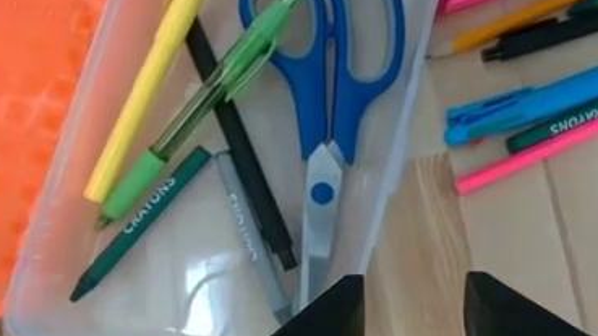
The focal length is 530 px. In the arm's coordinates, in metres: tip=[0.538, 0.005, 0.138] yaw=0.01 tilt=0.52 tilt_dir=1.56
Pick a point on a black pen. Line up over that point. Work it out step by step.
Black pen: pixel (245, 179)
Where the gripper would land: (390, 300)
Gap right in the image ≈ -0.065 m
Gap up in the image ≈ 0.054 m
Image right, in the arm's axes = (cos(yaw), sin(yaw)) = (cos(0.01), sin(0.01)) = (1.000, 0.010)
Image up, in the arm's axes = (-sin(yaw), cos(yaw)) = (-0.010, 1.000)
Move = gap right * image right + gap up * image up = -0.065 * (1.000, 0.010) + 0.054 * (-0.010, 1.000) = (-0.066, 0.053) m
Goal = tip + move = (0.538, 0.005) + (-0.066, 0.053) = (0.472, 0.058) m
Length of the move = sqrt((-0.066)^2 + 0.053^2) = 0.085 m
Lined up to begin with (within 0.02 m)? 0.085 >= 0.02, so no
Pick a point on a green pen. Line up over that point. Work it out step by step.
Green pen: pixel (213, 80)
Where the gripper would land: (390, 300)
Gap right in the image ≈ -0.078 m
Gap up in the image ≈ 0.094 m
Image right, in the arm's axes = (cos(yaw), sin(yaw)) = (cos(0.01), sin(0.01)) = (1.000, 0.010)
Image up, in the arm's axes = (-sin(yaw), cos(yaw)) = (-0.010, 1.000)
Move = gap right * image right + gap up * image up = -0.078 * (1.000, 0.010) + 0.094 * (-0.010, 1.000) = (-0.079, 0.093) m
Goal = tip + move = (0.538, 0.005) + (-0.079, 0.093) = (0.459, 0.098) m
Length of the move = sqrt((-0.079)^2 + 0.093^2) = 0.122 m
Lined up to begin with (within 0.02 m)? 0.122 >= 0.02, so no
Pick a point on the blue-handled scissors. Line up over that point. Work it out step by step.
Blue-handled scissors: pixel (326, 73)
Where the gripper would land: (390, 300)
Gap right in the image ≈ -0.030 m
Gap up in the image ≈ 0.102 m
Image right, in the arm's axes = (cos(yaw), sin(yaw)) = (cos(0.01), sin(0.01)) = (1.000, 0.010)
Image up, in the arm's axes = (-sin(yaw), cos(yaw)) = (-0.010, 1.000)
Move = gap right * image right + gap up * image up = -0.030 * (1.000, 0.010) + 0.102 * (-0.010, 1.000) = (-0.031, 0.102) m
Goal = tip + move = (0.538, 0.005) + (-0.031, 0.102) = (0.507, 0.107) m
Length of the move = sqrt((-0.031)^2 + 0.102^2) = 0.107 m
Lined up to begin with (within 0.02 m)? 0.107 >= 0.02, so no
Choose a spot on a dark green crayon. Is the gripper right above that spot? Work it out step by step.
Dark green crayon: pixel (141, 219)
Where the gripper would land: (390, 300)
Gap right in the image ≈ -0.111 m
Gap up in the image ≈ 0.034 m
Image right, in the arm's axes = (cos(yaw), sin(yaw)) = (cos(0.01), sin(0.01)) = (1.000, 0.010)
Image up, in the arm's axes = (-sin(yaw), cos(yaw)) = (-0.010, 1.000)
Move = gap right * image right + gap up * image up = -0.111 * (1.000, 0.010) + 0.034 * (-0.010, 1.000) = (-0.111, 0.033) m
Goal = tip + move = (0.538, 0.005) + (-0.111, 0.033) = (0.427, 0.038) m
Length of the move = sqrt((-0.111)^2 + 0.033^2) = 0.116 m
Lined up (within 0.02 m)? 0.116 >= 0.02, so no
